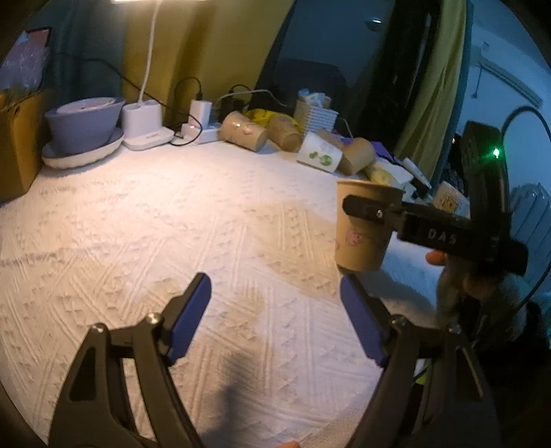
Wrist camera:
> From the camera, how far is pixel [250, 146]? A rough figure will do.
402 millimetres
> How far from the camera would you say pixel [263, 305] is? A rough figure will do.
159 millimetres
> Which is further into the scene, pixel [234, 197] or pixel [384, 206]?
Pixel [234, 197]
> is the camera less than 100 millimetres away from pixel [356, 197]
No
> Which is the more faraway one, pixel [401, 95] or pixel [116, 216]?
Pixel [401, 95]
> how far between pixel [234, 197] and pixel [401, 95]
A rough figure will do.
1157 millimetres
